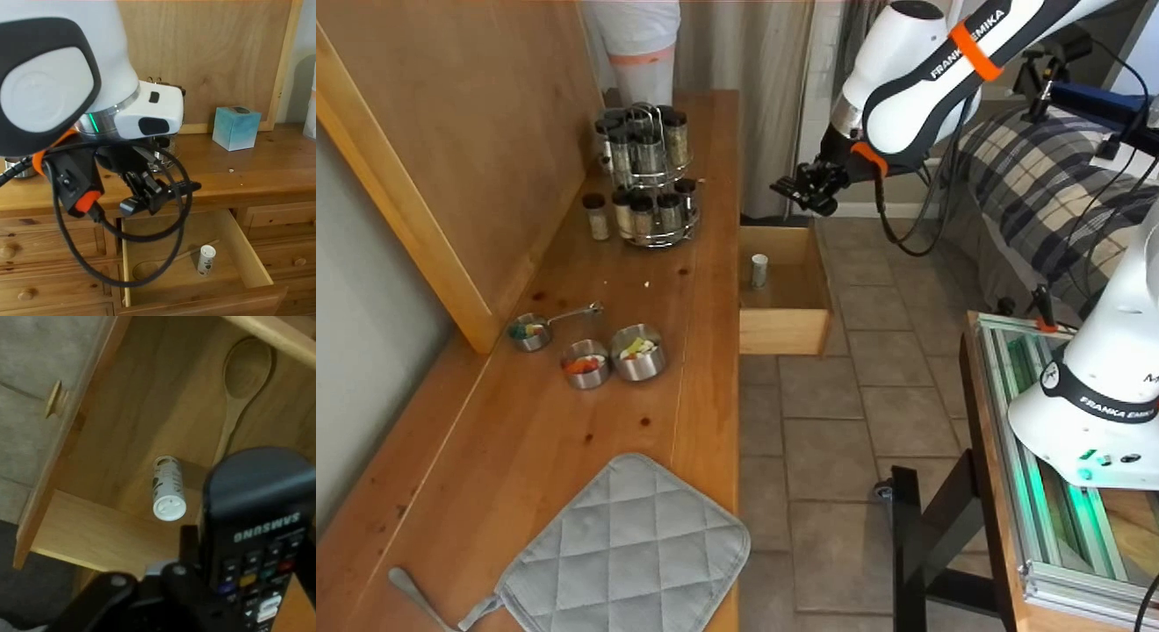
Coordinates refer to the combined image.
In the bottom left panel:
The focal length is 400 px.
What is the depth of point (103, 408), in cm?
50.2
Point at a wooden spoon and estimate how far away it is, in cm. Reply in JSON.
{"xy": [248, 370], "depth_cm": 48.1}
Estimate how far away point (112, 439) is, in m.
0.532
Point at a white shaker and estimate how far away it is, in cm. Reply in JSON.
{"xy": [168, 484], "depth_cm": 50.1}
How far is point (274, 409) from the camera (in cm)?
52.1
